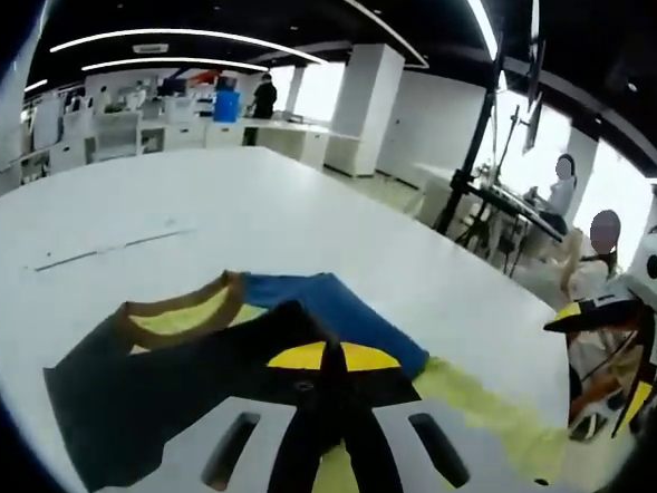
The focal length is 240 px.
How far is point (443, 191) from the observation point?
5.823ft

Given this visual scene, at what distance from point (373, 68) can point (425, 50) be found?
3.775ft

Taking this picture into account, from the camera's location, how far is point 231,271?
0.243 metres

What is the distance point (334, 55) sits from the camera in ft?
13.360

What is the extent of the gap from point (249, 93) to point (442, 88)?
4830 millimetres

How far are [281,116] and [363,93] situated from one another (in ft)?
5.084

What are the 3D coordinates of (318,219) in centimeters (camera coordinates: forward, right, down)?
(41.7, -1.8, -4.8)

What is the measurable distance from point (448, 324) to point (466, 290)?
10.4 cm

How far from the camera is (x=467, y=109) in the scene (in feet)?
10.819

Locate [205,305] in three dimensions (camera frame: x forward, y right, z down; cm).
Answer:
(19.6, -11.5, 5.5)

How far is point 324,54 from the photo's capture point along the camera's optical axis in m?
4.139

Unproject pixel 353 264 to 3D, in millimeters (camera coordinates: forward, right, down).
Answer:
(318, 33, 25)

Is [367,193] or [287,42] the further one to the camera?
[287,42]

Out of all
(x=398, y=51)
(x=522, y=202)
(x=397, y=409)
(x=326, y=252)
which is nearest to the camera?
(x=397, y=409)

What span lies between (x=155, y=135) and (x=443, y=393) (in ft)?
8.387

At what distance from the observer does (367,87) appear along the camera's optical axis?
3.370 metres

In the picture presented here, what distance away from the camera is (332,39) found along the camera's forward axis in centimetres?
336.2

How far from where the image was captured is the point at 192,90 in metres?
4.069

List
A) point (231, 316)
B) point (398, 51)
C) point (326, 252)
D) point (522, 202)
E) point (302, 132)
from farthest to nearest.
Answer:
point (398, 51) > point (302, 132) > point (522, 202) > point (326, 252) > point (231, 316)

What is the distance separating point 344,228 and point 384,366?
33.6 cm

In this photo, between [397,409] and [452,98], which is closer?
[397,409]

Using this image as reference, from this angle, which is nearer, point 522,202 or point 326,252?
point 326,252

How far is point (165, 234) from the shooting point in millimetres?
273
